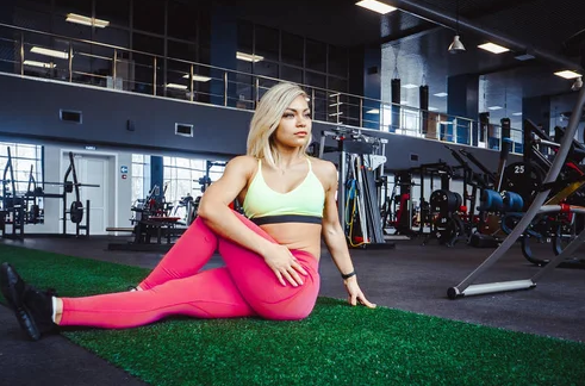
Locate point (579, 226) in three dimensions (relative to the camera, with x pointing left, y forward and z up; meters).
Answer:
(-5.49, 10.02, -0.65)

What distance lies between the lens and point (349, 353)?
154cm

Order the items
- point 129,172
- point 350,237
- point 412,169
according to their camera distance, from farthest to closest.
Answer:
point 129,172 > point 412,169 > point 350,237

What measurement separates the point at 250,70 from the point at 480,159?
7.71 metres

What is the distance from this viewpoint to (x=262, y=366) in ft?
4.57

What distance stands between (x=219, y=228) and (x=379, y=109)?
1376cm

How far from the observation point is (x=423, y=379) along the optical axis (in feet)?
4.29

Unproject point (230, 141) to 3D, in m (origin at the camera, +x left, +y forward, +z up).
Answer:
(1.39, 11.48, 1.16)

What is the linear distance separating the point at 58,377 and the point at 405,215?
319 inches

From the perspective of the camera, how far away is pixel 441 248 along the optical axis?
25.0 feet

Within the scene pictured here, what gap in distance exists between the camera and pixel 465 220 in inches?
364

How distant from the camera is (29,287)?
154 cm

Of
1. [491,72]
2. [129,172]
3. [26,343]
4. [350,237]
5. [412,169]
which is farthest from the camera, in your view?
[491,72]

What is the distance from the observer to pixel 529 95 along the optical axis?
63.2ft

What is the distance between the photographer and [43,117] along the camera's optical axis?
30.2ft

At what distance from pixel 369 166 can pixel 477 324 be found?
503 cm

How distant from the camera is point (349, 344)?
165 cm

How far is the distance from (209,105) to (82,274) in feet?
26.3

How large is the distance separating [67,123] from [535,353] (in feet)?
30.9

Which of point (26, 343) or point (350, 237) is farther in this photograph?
point (350, 237)

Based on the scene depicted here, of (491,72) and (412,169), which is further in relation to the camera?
(491,72)

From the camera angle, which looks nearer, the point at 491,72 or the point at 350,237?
the point at 350,237

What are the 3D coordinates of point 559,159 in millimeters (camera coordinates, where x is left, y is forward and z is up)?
(-1250, 2453, 159)
